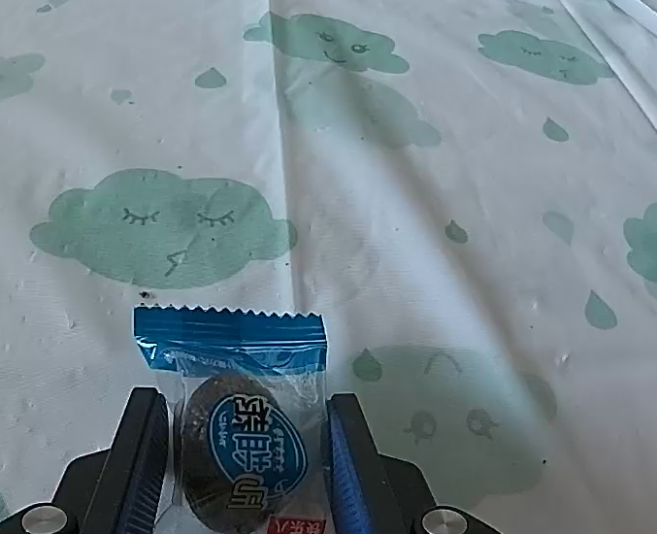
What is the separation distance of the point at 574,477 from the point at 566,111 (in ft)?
0.515

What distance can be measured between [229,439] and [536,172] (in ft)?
0.486

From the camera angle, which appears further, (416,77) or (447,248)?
(416,77)

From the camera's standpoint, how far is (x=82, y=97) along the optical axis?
19.3 cm

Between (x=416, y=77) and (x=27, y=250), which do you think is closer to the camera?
(x=27, y=250)

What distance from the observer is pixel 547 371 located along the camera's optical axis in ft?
0.492

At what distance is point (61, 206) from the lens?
16.0 centimetres

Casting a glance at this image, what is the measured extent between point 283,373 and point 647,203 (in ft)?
0.523

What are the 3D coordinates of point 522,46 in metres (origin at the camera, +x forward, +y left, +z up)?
(0.263, -0.096, 0.104)

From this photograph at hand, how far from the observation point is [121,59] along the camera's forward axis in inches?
8.31

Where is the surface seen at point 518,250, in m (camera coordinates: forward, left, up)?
(0.176, -0.058, 0.005)

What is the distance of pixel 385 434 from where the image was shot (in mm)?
133

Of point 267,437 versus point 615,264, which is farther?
point 615,264

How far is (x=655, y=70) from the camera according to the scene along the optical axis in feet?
0.910

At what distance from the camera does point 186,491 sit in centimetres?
10.2

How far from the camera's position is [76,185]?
166mm

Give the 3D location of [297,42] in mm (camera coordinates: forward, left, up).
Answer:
(232, 11, 91)

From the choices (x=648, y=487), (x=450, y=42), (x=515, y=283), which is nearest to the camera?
(x=648, y=487)

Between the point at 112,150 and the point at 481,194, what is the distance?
119 millimetres

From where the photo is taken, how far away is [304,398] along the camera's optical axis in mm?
118

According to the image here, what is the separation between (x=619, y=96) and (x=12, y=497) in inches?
11.01

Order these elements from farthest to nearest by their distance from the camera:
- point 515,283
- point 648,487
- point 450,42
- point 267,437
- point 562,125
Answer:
point 450,42 → point 562,125 → point 515,283 → point 648,487 → point 267,437

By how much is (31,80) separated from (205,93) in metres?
0.068
